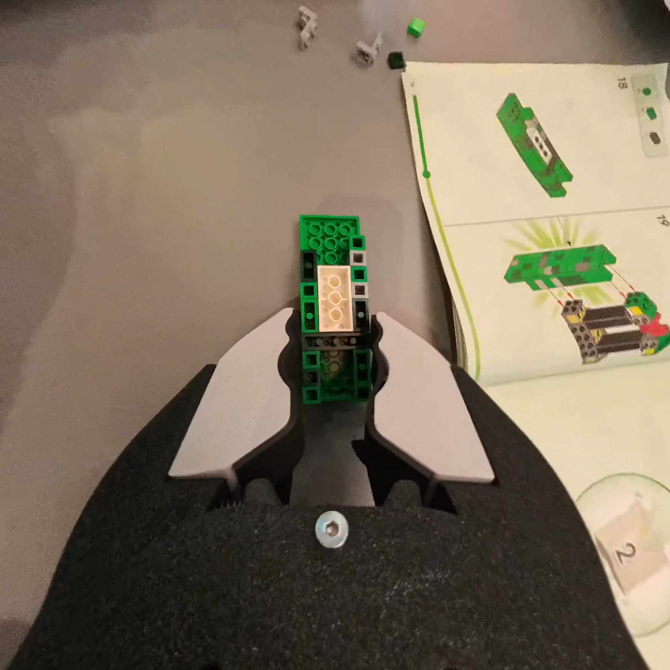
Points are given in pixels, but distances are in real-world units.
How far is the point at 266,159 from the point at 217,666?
7.22 inches

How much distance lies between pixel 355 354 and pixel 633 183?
209 millimetres

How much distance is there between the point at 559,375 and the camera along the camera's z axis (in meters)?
0.159

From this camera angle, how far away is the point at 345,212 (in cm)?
15.7

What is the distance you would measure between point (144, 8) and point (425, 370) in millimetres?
239

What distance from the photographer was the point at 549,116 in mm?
175

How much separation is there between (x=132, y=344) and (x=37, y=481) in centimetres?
7.3

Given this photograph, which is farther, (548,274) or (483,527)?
(548,274)

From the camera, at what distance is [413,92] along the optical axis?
0.541ft

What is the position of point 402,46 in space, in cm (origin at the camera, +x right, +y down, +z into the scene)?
(4.0, -17.3, 16.9)

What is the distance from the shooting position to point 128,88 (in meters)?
0.149

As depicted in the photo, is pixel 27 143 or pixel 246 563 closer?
pixel 246 563

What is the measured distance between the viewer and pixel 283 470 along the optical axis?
0.073 m

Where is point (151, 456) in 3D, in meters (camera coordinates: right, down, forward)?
(-0.042, 0.028, 0.065)

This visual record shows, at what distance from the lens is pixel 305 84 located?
0.160m

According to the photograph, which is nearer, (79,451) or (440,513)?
(440,513)

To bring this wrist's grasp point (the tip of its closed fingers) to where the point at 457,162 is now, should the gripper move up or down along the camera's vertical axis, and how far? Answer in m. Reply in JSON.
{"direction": "up", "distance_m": 0.092}

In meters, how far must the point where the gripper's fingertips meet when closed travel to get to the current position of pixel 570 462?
0.153

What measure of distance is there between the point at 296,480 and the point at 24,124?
22.6 centimetres

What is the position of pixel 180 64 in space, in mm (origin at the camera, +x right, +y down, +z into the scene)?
(-84, -147, 153)

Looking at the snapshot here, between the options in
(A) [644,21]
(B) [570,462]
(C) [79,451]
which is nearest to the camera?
(C) [79,451]

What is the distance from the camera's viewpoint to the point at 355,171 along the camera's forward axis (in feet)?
0.523

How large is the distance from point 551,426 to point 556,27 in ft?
0.828

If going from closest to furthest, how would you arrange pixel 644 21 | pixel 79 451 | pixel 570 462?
pixel 79 451 < pixel 570 462 < pixel 644 21

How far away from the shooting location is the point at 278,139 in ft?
0.511

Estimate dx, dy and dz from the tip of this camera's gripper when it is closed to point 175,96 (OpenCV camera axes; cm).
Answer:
(-8.6, -11.9, 0.8)

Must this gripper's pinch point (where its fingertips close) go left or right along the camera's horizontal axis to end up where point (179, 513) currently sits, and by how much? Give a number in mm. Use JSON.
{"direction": "left", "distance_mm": 31}
